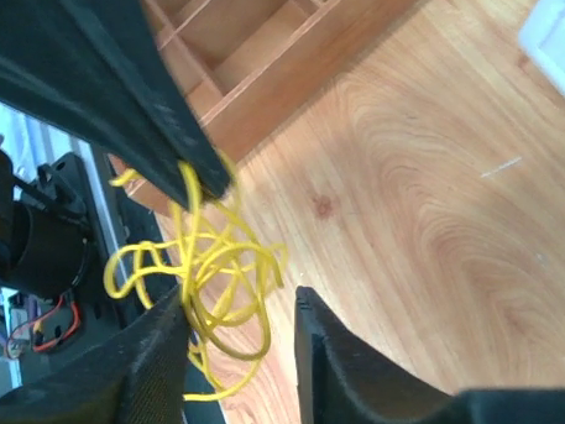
Looking through the camera, the surface at [260, 203] is about 35.9 centimeters away.
Of the surface at [463, 362] and the surface at [58, 308], the one with the larger depth is the surface at [58, 308].
The photo places the surface at [493, 114] at a depth of 30.6 centimeters.
Comparing the surface at [464, 239] with the surface at [186, 301], the nearer to the camera is the surface at [186, 301].
